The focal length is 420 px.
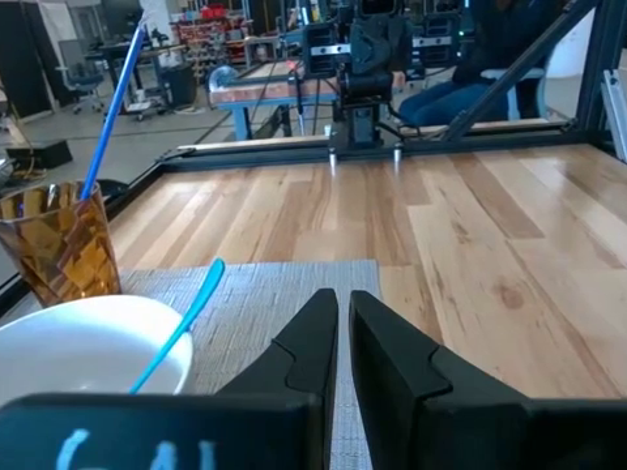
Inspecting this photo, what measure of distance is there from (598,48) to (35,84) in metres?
5.376

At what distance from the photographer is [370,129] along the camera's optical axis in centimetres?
72.2

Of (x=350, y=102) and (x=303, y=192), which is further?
(x=350, y=102)

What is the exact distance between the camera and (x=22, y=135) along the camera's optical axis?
4335 millimetres

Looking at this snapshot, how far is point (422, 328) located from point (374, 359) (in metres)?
0.278

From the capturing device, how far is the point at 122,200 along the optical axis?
0.640 meters

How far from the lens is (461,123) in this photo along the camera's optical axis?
2.390 feet

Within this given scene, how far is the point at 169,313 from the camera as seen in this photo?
25.7 centimetres

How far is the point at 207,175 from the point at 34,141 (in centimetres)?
462.0

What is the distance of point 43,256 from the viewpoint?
13.59 inches

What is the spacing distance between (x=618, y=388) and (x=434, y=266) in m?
0.182

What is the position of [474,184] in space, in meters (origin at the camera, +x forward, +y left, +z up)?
(0.600, -0.228, 0.071)

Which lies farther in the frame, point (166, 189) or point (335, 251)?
point (166, 189)

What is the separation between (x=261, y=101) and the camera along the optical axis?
1.908 m

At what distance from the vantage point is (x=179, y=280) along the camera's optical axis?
444 mm

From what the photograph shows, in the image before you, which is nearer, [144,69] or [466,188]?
[466,188]

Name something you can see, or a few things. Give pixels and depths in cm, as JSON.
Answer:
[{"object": "light blue utensil", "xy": [179, 328], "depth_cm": 24.9}, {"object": "bowl", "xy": [47, 359], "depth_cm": 26.7}]

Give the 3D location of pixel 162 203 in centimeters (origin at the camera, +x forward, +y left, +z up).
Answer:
(65.3, 23.4, 5.0)
